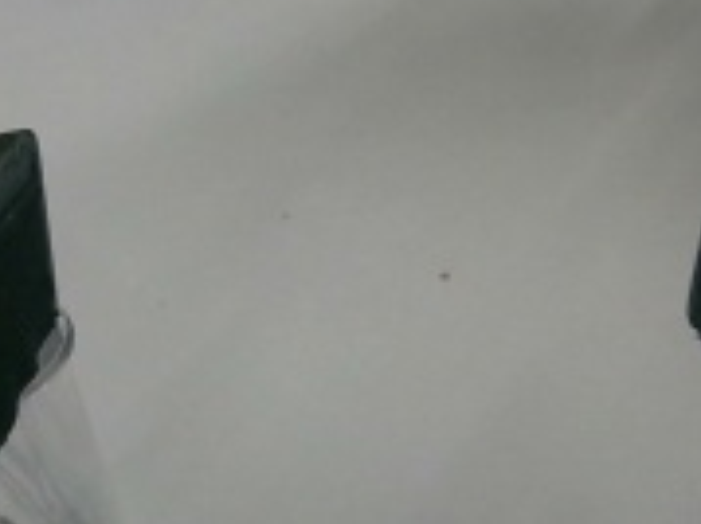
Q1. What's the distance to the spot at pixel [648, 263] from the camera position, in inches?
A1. 9.1 in

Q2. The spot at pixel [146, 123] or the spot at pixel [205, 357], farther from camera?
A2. The spot at pixel [146, 123]

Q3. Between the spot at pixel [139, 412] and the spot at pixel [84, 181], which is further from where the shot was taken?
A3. The spot at pixel [84, 181]

